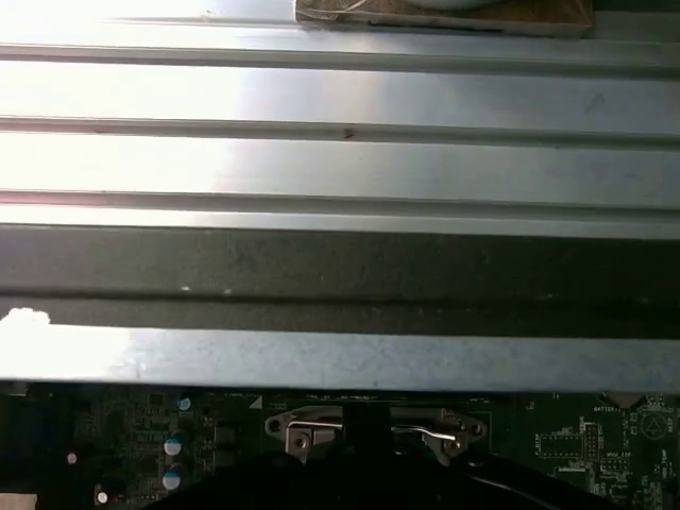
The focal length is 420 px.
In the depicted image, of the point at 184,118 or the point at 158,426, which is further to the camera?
the point at 184,118

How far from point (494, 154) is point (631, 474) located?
0.169 meters

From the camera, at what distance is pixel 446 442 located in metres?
0.191

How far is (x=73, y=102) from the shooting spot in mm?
226

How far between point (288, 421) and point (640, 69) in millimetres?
263

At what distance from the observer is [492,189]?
225 mm

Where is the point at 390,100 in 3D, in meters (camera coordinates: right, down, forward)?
(0.029, -0.087, 0.229)

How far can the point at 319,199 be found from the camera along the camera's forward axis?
0.228 meters

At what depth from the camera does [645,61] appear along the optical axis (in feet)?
0.751

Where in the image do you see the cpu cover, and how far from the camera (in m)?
(308,431), 0.190 m

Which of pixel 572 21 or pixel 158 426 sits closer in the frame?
pixel 158 426

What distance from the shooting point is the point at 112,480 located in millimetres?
190

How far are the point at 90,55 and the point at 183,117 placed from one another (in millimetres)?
67

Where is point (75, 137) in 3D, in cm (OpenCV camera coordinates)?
(-14.1, -6.6, 22.5)

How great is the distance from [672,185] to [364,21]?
188 mm

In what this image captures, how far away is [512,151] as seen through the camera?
22.7cm

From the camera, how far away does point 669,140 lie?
0.227 meters
